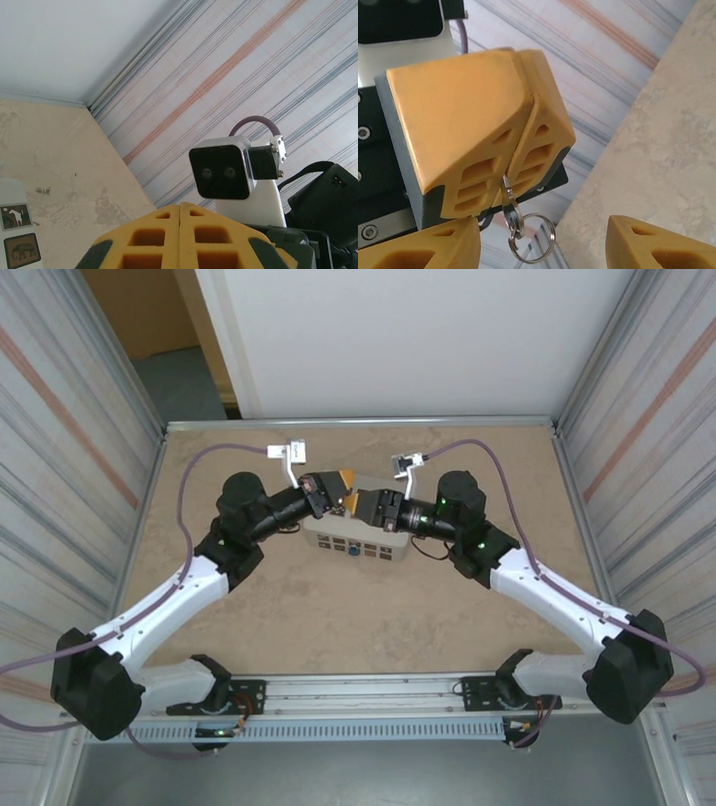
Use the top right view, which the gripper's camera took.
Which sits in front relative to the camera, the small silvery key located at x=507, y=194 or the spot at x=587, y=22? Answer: The small silvery key located at x=507, y=194
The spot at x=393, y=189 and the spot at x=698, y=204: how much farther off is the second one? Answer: 30.1 cm
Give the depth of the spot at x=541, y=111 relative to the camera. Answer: 7.0 cm
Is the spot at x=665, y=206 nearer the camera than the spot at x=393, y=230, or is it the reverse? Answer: The spot at x=393, y=230
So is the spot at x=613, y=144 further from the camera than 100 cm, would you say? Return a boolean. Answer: False
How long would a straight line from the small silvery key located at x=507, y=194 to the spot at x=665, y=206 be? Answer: 44.4 cm
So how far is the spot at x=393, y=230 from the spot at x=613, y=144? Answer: 60.0 cm
